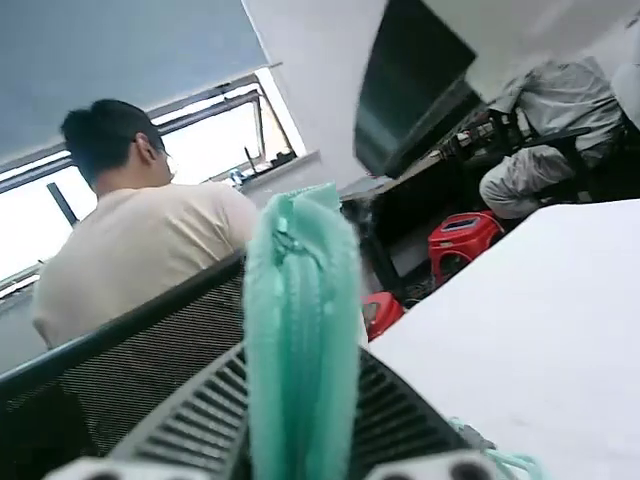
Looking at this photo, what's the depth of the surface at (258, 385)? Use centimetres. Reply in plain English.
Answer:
The distance from the camera to the surface at (258, 385) is 8.9 cm.
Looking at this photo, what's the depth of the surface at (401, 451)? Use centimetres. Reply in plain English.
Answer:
The distance from the camera to the surface at (401, 451) is 8.2 cm.
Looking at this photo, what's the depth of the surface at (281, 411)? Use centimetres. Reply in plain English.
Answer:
The distance from the camera to the surface at (281, 411) is 8.8 cm.
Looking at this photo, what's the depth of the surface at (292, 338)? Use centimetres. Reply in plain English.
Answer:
The distance from the camera to the surface at (292, 338) is 9.2 cm.
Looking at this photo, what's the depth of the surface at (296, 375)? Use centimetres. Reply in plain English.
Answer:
The distance from the camera to the surface at (296, 375) is 9.0 cm.
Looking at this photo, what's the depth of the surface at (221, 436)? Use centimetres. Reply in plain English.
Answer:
The distance from the camera to the surface at (221, 436) is 8.3 cm.
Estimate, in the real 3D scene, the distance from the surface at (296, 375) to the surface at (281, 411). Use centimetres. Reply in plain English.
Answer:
The surface at (281, 411) lies at a distance from the surface at (296, 375) of about 0.7 cm.
